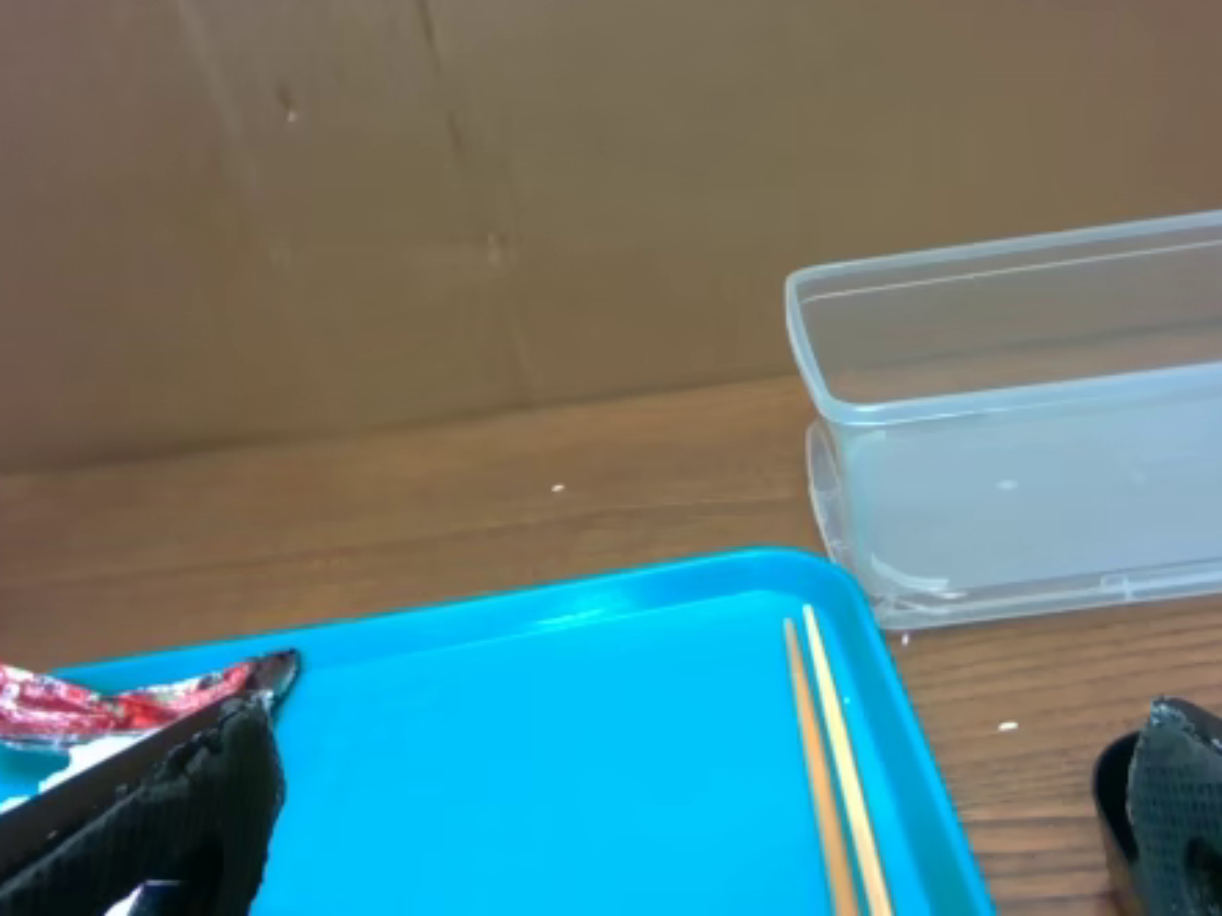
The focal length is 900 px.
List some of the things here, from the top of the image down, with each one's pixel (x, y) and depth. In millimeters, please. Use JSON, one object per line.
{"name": "wooden chopstick", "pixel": [850, 782], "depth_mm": 306}
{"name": "wooden chopstick", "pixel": [828, 818], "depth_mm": 294}

